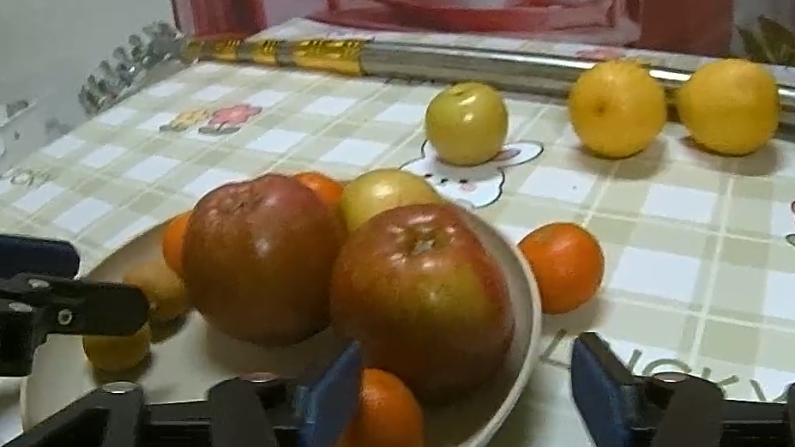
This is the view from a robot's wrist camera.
**Exceeds 0.8 inches in width: the loose green apple?**
yes

**Which has the larger distance to the camera, the loose green apple or the plate? Tell me briefly.**
I think the loose green apple.

